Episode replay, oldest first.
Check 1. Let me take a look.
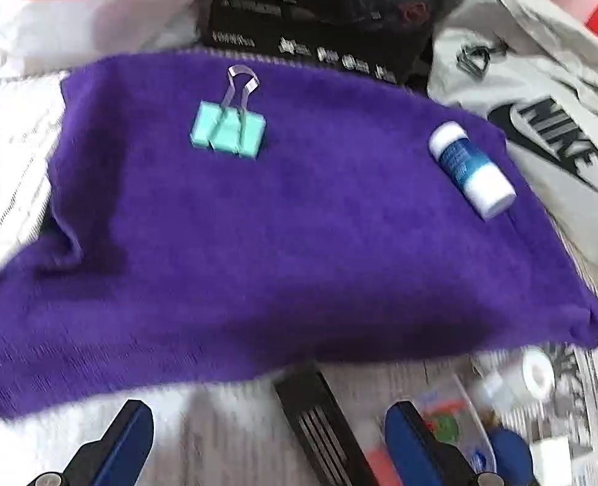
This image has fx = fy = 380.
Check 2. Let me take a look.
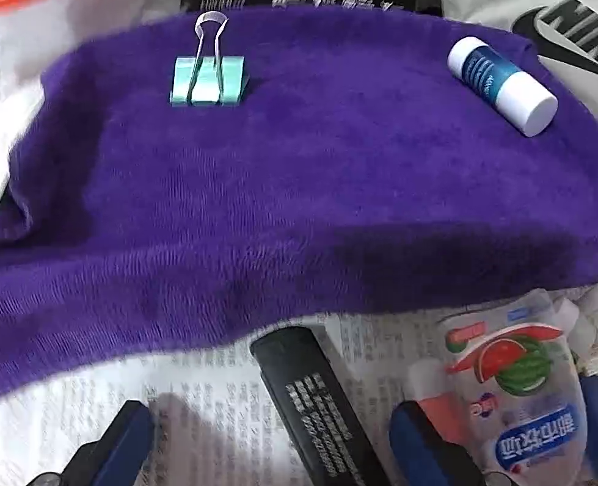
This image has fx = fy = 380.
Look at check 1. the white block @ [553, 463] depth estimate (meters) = 0.140
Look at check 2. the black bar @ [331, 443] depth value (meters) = 0.094
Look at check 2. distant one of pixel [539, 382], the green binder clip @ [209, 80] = green binder clip @ [209, 80]
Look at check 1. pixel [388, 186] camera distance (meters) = 0.253
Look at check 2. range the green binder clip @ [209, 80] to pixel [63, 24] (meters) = 0.158
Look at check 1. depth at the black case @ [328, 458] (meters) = 0.128
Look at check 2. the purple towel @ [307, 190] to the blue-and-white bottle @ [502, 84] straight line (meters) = 0.153
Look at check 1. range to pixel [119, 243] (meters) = 0.167
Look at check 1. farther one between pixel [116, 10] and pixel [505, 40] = pixel [505, 40]
